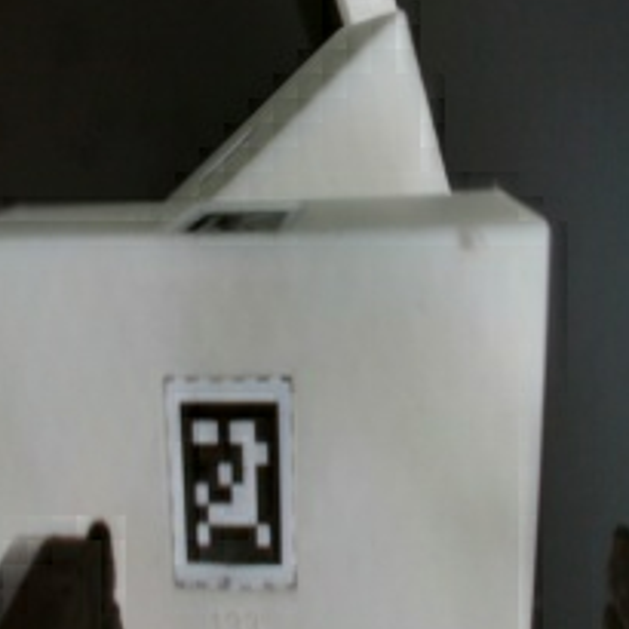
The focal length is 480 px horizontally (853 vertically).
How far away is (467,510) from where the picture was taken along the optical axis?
9.4 cm

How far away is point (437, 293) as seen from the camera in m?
0.088

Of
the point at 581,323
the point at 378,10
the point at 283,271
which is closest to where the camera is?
the point at 283,271

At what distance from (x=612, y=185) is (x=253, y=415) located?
10.32 inches

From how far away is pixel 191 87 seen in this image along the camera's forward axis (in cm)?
25.1

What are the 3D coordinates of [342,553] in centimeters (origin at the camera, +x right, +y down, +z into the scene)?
(0.6, 2.7, 9.7)

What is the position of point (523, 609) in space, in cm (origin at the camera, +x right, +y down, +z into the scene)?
(4.2, 3.3, 9.6)

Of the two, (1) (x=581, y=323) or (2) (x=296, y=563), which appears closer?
(2) (x=296, y=563)

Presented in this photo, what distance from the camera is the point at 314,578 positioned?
0.322 feet

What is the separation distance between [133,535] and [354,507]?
4.5 cm

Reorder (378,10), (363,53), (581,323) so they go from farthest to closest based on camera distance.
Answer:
(581,323) > (378,10) > (363,53)

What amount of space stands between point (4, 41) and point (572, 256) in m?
0.310

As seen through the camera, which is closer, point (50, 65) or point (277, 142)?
point (277, 142)

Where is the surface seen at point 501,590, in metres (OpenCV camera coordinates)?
(0.037, 0.031, 0.096)

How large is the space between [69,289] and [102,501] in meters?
0.025

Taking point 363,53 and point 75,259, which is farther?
point 363,53

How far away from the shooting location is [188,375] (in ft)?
0.311

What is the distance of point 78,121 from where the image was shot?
0.819ft

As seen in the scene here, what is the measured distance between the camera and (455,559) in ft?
0.313

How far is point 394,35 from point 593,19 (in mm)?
195

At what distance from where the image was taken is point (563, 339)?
11.31 inches

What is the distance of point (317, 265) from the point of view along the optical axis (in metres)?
0.090
